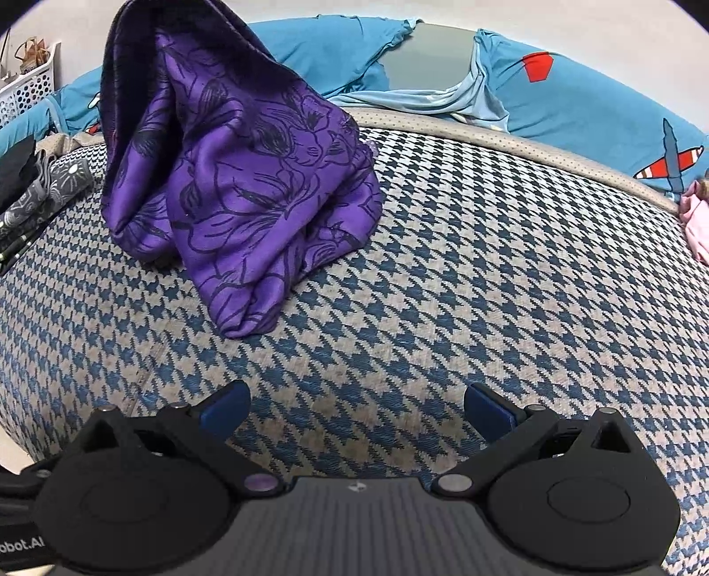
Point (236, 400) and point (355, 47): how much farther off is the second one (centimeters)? 25.6 cm.
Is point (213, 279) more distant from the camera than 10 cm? Yes.
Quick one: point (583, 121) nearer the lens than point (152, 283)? No.
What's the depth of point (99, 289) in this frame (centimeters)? 24.2 cm.
